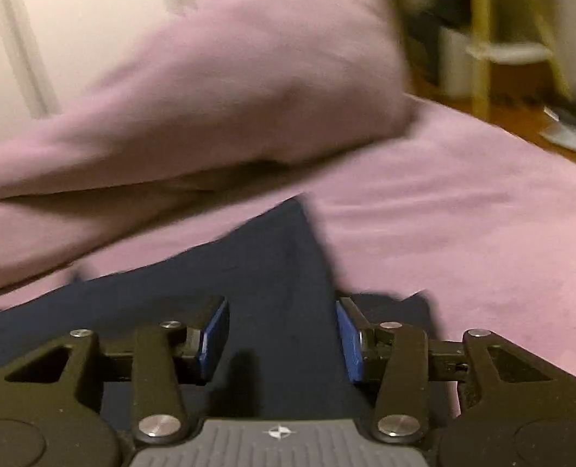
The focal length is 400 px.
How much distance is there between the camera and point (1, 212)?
0.403 meters

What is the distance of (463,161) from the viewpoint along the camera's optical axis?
33.7 cm

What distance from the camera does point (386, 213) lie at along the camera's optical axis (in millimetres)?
306

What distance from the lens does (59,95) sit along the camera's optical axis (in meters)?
1.663

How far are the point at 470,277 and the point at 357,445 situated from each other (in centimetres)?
19.2

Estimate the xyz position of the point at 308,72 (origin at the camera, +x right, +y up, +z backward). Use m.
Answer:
(0.020, 0.156, -0.370)

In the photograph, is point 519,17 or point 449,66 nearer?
point 519,17

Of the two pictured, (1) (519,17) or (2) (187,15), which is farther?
(1) (519,17)

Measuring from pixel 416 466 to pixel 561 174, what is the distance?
0.315 m

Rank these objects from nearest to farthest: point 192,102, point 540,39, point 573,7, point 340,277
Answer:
point 340,277, point 192,102, point 573,7, point 540,39

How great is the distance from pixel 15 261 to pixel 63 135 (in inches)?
6.32

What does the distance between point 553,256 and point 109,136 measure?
400mm

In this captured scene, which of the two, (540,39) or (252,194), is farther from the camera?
(540,39)

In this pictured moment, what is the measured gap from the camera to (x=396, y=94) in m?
0.419

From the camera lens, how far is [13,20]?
4.662 ft

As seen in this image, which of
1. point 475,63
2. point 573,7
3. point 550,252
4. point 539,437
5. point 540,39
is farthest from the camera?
point 475,63

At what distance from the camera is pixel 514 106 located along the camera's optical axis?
1649 millimetres

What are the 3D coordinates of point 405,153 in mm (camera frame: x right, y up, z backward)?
(116, 78, -381)

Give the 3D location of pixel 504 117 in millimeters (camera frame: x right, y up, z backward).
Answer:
(989, 516, -1597)

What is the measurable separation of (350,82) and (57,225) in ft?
1.176

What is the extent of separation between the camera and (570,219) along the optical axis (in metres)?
0.226

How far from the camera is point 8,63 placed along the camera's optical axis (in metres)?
1.510

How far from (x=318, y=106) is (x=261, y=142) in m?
0.068
